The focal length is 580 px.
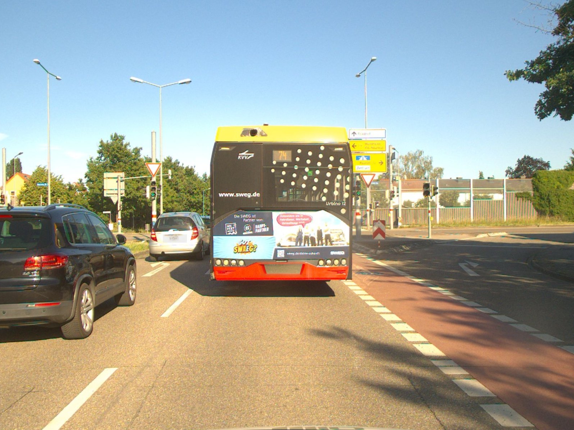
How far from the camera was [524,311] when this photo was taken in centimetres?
942

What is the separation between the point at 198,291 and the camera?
1159cm

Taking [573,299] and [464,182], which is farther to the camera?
[464,182]

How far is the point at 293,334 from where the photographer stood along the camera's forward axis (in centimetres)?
756

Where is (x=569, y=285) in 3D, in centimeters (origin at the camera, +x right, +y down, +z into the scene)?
(632, 151, 1297)

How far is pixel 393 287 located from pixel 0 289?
8120mm

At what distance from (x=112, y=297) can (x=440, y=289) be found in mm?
6727

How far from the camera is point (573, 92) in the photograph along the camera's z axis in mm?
14591

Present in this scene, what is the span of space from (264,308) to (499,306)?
407 centimetres

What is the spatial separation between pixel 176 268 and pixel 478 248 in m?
14.0

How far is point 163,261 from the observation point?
1912 centimetres

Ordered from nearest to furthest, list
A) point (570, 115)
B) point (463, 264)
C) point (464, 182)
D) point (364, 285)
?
point (364, 285)
point (570, 115)
point (463, 264)
point (464, 182)

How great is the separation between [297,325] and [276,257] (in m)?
2.14

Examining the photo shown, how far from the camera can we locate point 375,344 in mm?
6928

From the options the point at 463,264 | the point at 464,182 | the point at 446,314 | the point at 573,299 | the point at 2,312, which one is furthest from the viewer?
the point at 464,182

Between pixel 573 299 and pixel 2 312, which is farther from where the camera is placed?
pixel 573 299

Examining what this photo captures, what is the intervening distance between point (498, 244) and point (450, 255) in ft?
20.5

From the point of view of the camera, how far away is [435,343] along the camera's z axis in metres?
7.00

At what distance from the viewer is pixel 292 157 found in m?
10.0

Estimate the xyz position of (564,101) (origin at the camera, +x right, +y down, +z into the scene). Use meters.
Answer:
(6.99, -2.72, 14.56)

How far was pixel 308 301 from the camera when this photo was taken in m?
10.3

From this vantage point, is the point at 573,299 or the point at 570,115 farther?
the point at 570,115

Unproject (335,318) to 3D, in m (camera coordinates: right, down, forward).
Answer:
(0.72, 1.47, 8.64)
